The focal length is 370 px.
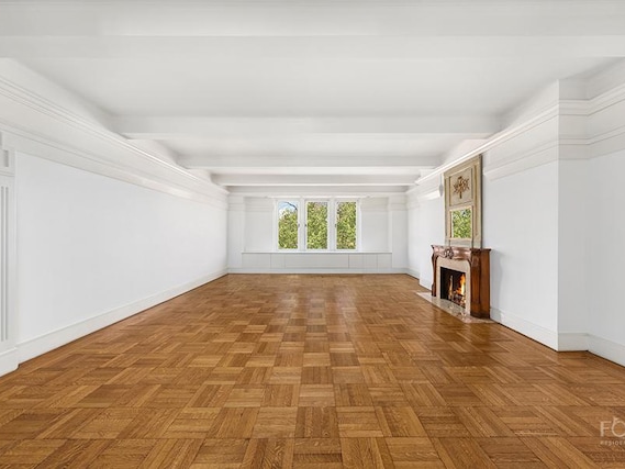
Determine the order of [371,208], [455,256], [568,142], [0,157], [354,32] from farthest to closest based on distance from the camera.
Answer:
[371,208]
[455,256]
[568,142]
[0,157]
[354,32]

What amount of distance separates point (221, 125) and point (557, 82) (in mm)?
3924

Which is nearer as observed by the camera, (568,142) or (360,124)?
(568,142)

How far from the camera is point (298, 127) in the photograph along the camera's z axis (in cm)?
487

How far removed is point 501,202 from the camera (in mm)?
5046

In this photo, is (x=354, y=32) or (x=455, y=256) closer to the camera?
(x=354, y=32)

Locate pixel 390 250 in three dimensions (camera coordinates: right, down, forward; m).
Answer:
(2.49, 0.52, 11.71)

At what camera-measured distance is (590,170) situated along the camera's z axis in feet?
12.6

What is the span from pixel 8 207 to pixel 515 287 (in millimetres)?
5552

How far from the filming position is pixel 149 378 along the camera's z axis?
10.3 ft

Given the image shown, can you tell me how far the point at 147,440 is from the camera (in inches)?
84.9

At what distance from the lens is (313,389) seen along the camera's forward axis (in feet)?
9.43

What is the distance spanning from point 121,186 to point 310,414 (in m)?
4.43

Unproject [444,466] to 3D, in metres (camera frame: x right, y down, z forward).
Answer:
(0.68, 1.20, 1.90)

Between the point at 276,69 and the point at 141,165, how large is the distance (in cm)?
345

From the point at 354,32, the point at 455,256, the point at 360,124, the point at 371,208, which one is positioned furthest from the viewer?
the point at 371,208

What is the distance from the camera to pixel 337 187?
1087 cm

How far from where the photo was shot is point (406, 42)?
2.61 metres

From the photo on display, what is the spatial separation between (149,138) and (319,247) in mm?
7375

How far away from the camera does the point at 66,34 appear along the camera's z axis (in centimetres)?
253

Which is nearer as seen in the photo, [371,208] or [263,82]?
[263,82]

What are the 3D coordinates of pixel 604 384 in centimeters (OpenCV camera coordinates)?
(236, 121, 296)

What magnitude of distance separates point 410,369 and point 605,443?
1.44 meters
